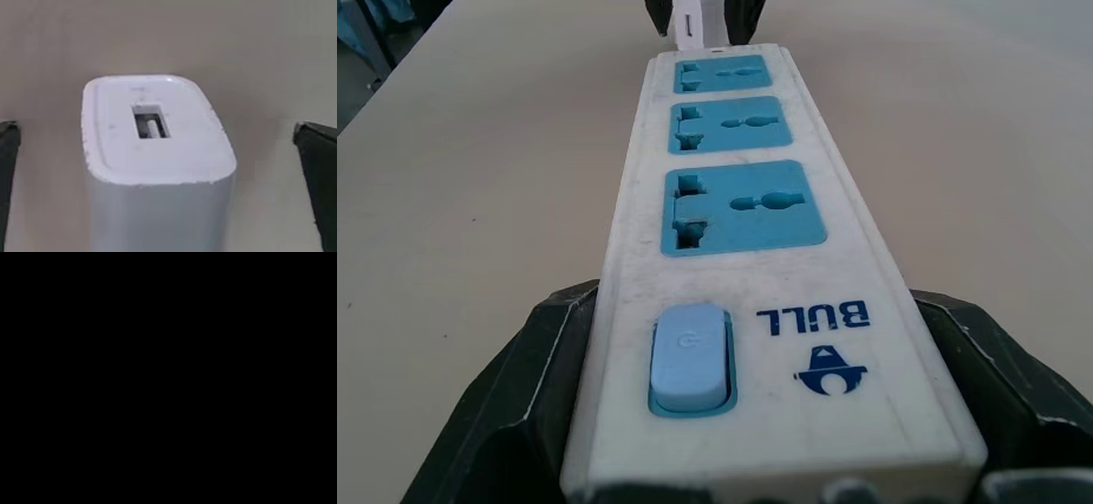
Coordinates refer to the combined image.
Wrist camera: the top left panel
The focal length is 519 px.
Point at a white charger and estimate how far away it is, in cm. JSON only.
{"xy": [157, 229], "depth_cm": 8.1}
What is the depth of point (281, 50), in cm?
10.6
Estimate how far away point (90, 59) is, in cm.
10.4
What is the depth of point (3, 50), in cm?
10.2
